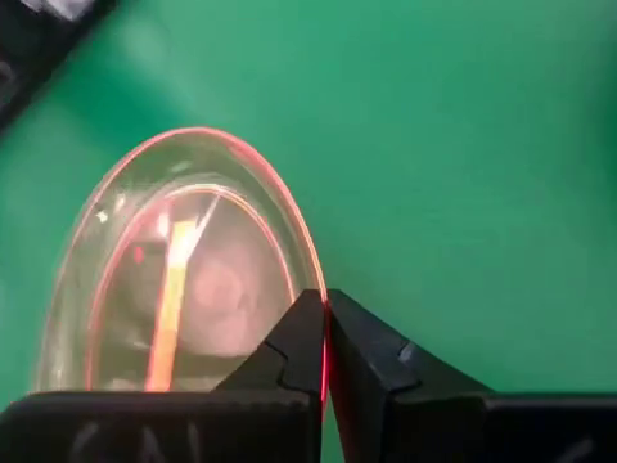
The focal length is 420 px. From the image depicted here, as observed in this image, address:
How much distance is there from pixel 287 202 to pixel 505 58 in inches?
4.22

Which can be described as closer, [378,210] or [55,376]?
[378,210]

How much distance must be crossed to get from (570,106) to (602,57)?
2.3 centimetres

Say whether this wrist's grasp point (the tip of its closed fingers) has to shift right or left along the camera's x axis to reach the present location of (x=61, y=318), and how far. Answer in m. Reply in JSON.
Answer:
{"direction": "left", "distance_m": 0.133}

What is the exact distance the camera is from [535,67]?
6.70 inches

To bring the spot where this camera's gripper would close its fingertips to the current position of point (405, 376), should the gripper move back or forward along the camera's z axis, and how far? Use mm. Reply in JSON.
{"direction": "back", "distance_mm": 46}

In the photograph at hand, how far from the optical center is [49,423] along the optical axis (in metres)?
0.034

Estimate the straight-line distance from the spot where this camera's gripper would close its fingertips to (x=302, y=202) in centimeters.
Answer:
8.4

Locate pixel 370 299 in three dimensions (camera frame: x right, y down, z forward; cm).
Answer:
(2.3, 2.6, 16.0)

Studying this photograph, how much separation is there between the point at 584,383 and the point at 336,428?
0.252ft

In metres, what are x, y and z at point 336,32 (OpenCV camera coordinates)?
(0.014, -0.102, 0.217)

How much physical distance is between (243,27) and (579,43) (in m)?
0.170

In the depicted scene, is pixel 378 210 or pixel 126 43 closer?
pixel 378 210

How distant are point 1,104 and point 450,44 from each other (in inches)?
12.74

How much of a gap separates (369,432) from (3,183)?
326 mm

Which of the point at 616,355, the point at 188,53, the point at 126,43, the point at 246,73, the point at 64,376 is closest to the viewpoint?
the point at 616,355

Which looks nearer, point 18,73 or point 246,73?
point 246,73

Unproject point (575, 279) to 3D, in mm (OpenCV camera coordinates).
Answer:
(85, 15, 139)

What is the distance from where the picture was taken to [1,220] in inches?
10.68

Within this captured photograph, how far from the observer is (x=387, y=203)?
17.2 cm

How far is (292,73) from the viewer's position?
218 millimetres

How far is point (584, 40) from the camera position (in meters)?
0.167

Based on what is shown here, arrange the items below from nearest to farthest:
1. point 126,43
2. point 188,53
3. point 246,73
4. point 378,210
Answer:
point 378,210 < point 246,73 < point 188,53 < point 126,43

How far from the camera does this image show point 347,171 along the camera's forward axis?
0.605ft

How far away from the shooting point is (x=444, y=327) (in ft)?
0.483

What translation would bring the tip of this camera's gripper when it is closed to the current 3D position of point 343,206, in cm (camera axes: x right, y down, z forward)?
(1.2, -3.0, 7.0)

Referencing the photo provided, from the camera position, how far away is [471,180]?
16.3 centimetres
